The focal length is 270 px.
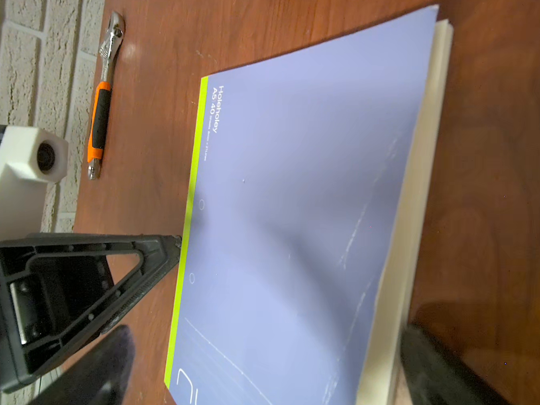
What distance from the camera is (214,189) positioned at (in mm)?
174

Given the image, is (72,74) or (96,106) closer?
(96,106)

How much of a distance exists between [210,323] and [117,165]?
225mm

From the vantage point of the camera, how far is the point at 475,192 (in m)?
0.086

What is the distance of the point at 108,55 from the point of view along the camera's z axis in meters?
0.328

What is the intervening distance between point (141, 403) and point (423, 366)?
24.8 cm

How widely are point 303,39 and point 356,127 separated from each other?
0.181 feet

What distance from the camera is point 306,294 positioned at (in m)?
0.125

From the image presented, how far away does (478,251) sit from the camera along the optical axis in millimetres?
85

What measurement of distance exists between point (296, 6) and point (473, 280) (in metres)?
0.138

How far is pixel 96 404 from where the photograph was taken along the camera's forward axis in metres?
0.083

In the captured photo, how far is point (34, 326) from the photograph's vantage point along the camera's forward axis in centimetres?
15.4

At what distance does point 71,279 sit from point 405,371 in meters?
0.190

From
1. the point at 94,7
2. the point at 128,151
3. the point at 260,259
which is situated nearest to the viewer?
the point at 260,259

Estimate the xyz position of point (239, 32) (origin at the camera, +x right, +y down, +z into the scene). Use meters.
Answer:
(-0.019, -0.101, 0.166)

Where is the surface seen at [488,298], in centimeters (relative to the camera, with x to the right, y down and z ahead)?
(6.6, 2.7, 8.4)

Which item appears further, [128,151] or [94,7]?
[94,7]

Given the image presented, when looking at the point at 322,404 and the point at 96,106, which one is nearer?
the point at 322,404

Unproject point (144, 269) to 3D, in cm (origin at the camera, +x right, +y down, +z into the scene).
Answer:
(-8.4, 4.1, 18.3)

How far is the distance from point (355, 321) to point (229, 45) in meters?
0.165

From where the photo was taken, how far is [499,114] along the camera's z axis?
0.082 metres

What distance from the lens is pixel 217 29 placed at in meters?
0.184

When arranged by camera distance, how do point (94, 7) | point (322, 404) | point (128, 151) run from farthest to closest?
point (94, 7), point (128, 151), point (322, 404)
